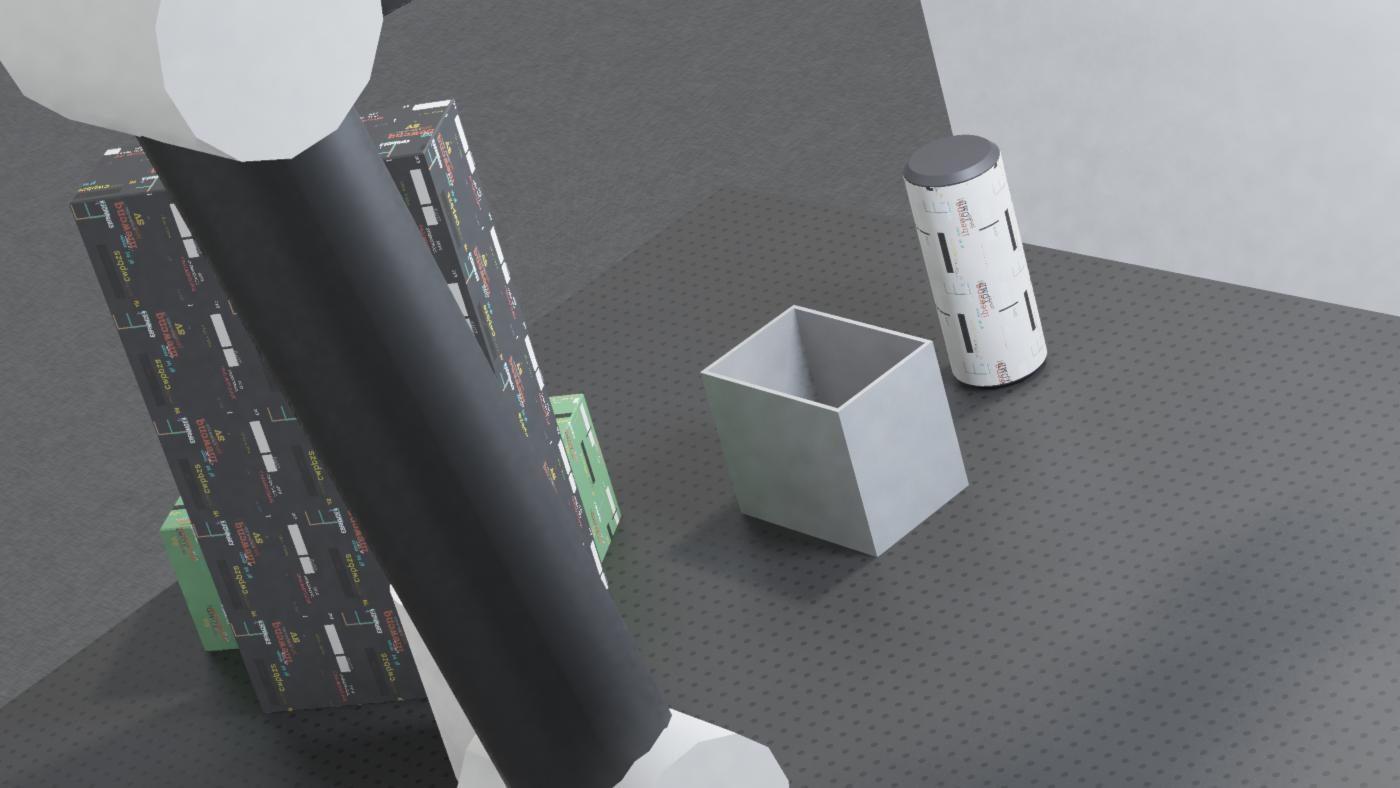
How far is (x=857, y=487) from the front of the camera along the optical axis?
179.1cm

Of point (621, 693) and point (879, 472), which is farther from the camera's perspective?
point (879, 472)

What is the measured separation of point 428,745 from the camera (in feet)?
5.794

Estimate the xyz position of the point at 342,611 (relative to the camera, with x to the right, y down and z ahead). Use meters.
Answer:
(-0.181, 0.110, 1.783)

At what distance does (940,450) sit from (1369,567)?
0.245 m

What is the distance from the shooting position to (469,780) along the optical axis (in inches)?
58.26

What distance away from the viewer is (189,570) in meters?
1.870

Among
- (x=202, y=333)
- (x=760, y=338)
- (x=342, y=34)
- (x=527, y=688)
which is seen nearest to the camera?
(x=342, y=34)

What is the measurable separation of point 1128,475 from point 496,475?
0.561m

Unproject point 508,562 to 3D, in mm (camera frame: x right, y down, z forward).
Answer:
(-74, 65, 1358)

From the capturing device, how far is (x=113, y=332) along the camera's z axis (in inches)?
177.16

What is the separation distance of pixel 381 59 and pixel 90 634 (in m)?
1.426

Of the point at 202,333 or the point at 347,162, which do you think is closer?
the point at 347,162

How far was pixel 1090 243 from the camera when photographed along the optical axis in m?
2.361

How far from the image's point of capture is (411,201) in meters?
1.645

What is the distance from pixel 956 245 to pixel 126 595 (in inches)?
86.37

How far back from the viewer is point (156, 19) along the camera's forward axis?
117.6cm
